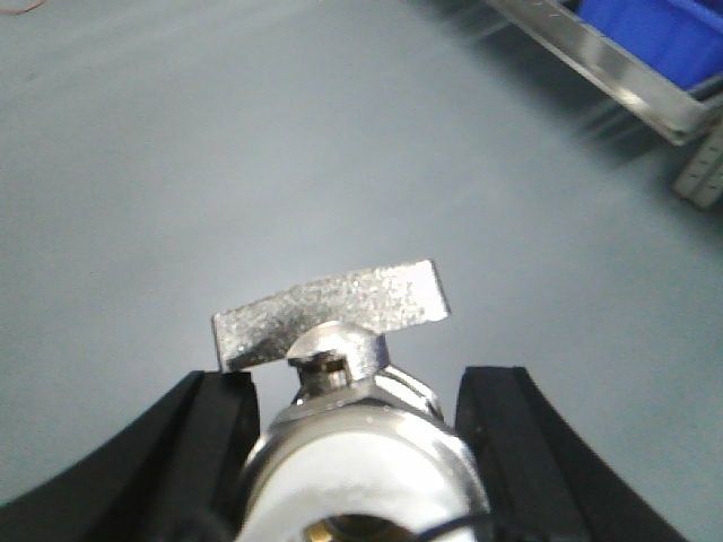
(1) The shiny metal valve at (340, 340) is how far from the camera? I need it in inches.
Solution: 4.7 inches
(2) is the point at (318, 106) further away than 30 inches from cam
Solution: yes
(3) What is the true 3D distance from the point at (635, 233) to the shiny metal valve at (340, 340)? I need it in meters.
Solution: 1.429 meters
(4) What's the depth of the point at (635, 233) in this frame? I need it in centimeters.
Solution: 136.4 centimeters
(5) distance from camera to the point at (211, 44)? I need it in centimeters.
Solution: 177.5 centimeters
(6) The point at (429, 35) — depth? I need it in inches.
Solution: 69.4 inches
